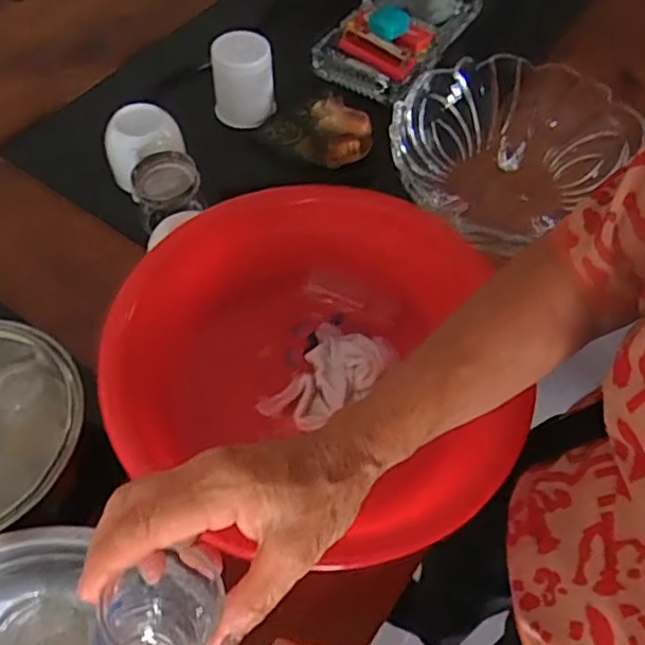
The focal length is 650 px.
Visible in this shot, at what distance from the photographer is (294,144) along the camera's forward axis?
2.334 feet

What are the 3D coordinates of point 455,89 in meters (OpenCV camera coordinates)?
(0.125, -0.218, 0.611)

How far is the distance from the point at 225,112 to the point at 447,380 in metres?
0.504

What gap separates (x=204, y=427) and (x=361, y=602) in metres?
0.184

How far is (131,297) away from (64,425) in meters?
0.108

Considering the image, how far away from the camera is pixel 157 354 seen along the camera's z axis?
0.527 m

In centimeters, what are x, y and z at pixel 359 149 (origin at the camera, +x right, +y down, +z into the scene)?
(3.9, -18.4, 69.5)

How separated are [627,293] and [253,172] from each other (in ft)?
1.353

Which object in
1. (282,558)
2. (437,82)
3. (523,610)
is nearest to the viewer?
(282,558)

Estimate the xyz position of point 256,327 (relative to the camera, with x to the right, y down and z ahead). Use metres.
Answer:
(-0.056, 0.004, 0.557)

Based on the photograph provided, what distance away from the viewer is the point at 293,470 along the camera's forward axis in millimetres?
299

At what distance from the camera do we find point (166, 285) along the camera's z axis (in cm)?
52.0

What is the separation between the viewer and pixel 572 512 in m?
0.397

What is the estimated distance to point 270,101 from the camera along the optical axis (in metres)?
0.723

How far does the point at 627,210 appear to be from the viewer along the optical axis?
33.1 centimetres

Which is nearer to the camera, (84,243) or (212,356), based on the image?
(212,356)

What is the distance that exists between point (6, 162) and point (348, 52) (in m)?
0.393

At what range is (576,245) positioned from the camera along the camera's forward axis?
35.9cm

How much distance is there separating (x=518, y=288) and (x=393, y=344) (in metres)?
0.199

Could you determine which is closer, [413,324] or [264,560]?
[264,560]

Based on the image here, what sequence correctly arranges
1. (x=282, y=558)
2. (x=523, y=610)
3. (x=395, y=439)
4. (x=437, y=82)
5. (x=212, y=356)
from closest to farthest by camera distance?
(x=282, y=558) < (x=395, y=439) < (x=523, y=610) < (x=212, y=356) < (x=437, y=82)

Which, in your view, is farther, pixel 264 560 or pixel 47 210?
pixel 47 210

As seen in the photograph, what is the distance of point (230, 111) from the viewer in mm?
725
